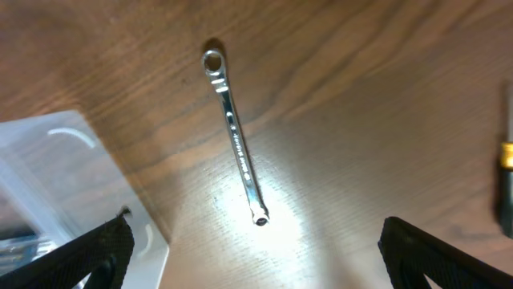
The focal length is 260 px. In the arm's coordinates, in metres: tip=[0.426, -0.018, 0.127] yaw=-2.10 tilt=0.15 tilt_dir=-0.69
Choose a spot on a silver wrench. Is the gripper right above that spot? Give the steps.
Silver wrench: at (212, 60)
Spot straight below the gripper: (251, 138)
Gap right in the picture ≈ -0.031 m
Gap up in the picture ≈ 0.067 m
Picture right, in the arm's axes = (cos(yaw), sin(yaw)) = (cos(-2.10), sin(-2.10)) = (-0.505, -0.863)
Picture up, in the arm's axes = (-sin(yaw), cos(yaw)) = (0.863, -0.505)
Move = gap right × picture right + gap up × picture up = -0.031 × (-0.505, -0.863) + 0.067 × (0.863, -0.505) = (0.073, -0.007) m
Target = tip + move = (0.426, -0.018) + (0.073, -0.007) = (0.499, -0.025) m
Length of the move = √(0.073² + (-0.007)²) = 0.073 m
Lined up (within 0.02 m)? 0.073 ≥ 0.02, so no
